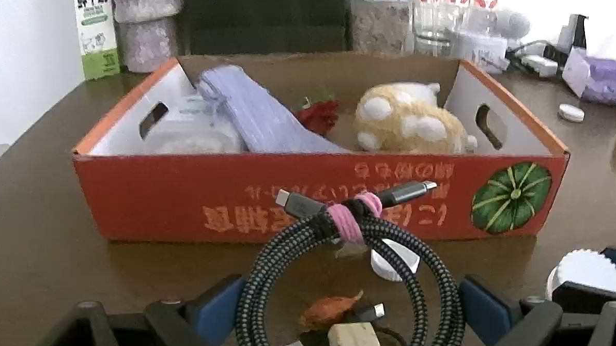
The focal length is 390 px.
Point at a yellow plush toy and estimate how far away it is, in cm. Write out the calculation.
Position in the image: (410, 121)
Endpoints: (355, 118), (457, 118)
Span in the image = 457 - 355 = 102 px
True span ≈ 8.9 cm
Distance from the camera = focal length * true span / span in the image = 390 * 8.9 / 102 = 34.0 cm
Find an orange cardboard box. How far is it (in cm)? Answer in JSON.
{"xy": [177, 196], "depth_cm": 22.0}
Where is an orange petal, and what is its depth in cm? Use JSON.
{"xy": [332, 307], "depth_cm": 19.9}
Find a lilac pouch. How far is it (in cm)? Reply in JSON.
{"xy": [265, 113], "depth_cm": 27.5}
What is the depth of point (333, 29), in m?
0.595
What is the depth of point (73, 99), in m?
0.487
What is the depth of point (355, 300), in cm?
20.9
